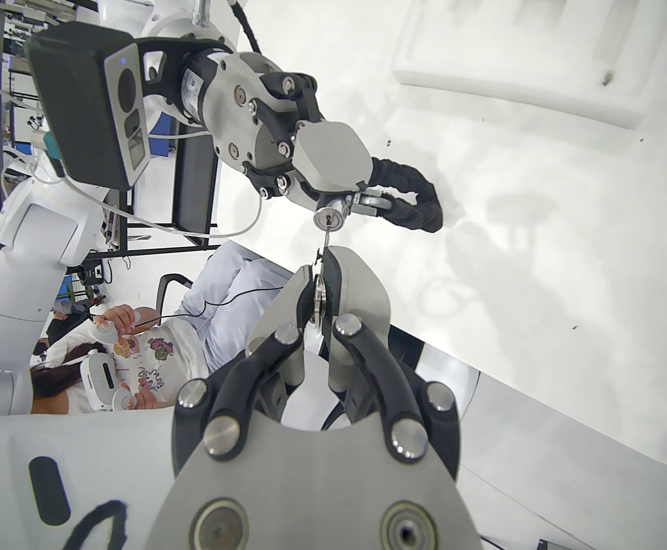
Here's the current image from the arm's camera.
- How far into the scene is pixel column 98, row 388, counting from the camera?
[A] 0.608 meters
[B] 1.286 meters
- A
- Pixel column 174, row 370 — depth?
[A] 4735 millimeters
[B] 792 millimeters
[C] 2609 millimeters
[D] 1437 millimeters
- B
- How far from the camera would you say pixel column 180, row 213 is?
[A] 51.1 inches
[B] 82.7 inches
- A
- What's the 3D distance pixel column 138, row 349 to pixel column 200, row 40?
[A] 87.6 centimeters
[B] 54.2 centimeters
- A
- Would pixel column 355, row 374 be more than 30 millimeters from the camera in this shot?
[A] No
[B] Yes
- B
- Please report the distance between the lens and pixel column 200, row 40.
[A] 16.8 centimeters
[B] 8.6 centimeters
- A
